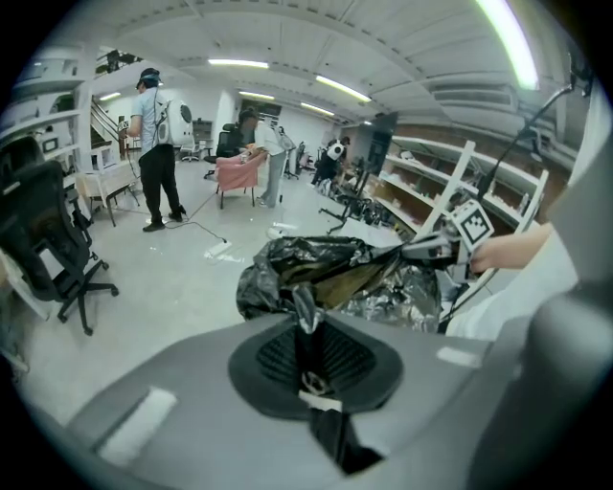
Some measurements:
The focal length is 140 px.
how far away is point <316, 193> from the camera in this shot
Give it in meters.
3.82 metres

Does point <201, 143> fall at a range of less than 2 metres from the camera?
No

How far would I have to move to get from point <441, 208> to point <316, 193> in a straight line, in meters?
2.90 metres

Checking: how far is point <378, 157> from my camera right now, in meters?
1.43 metres

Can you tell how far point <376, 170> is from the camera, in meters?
1.45 metres

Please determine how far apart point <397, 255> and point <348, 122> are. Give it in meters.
6.49 metres

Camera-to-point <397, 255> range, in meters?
0.30 metres

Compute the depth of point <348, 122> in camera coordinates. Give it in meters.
4.62 metres

